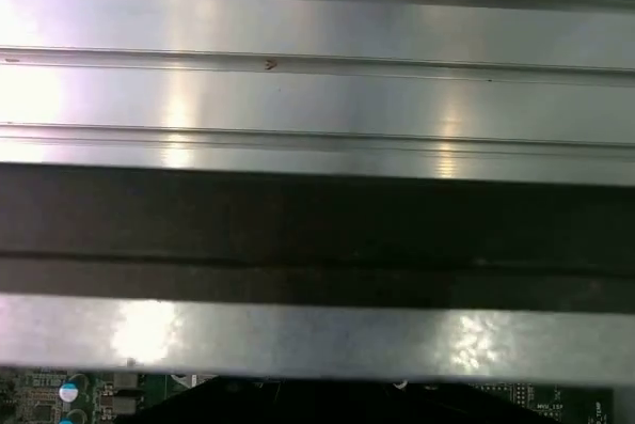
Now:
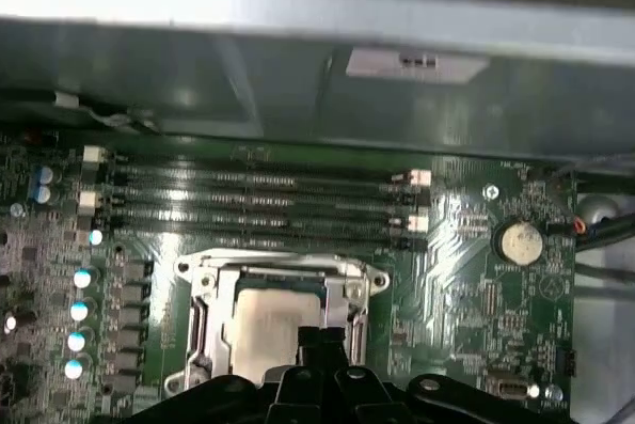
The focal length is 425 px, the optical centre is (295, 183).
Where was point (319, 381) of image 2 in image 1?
on the gripper
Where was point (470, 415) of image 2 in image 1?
on the gripper
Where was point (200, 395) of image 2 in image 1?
on the gripper
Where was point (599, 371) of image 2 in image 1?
out of view
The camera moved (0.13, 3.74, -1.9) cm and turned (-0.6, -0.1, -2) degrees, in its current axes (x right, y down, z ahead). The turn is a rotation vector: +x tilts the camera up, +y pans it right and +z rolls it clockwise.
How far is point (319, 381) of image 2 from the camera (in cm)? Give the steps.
Same point in image 1: it moves with the camera, so can't triangulate
Depth by eye ≈ 11.0 cm
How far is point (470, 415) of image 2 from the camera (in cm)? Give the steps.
Same point in image 1: it moves with the camera, so can't triangulate
Depth by eye ≈ 9.7 cm
